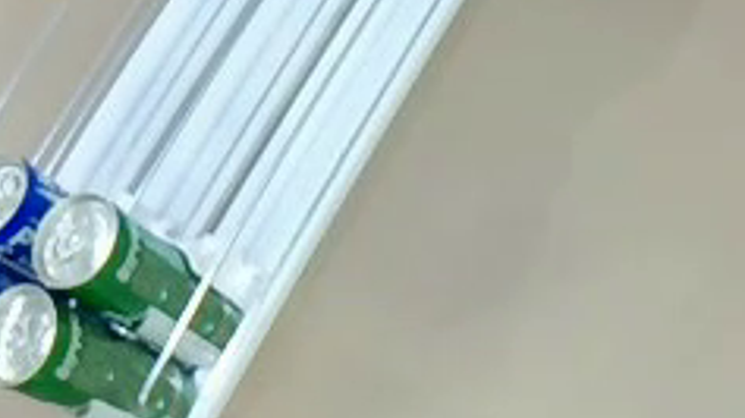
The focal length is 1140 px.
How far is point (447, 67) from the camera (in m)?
0.679
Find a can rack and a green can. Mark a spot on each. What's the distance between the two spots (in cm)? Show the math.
Can rack: pixel (243, 89), depth ≈ 72.1 cm
Green can: pixel (42, 347), depth ≈ 52.7 cm
Gap in the image plane ≈ 16.3 cm
Depth gap = 72.1 - 52.7 = 19.4 cm
Straight-line distance = sqrt(gap in the image plane^2 + depth gap^2) = sqrt(16.3^2 + 19.4^2) = 25.3 cm
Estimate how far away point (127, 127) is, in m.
0.743
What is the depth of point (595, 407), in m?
0.573
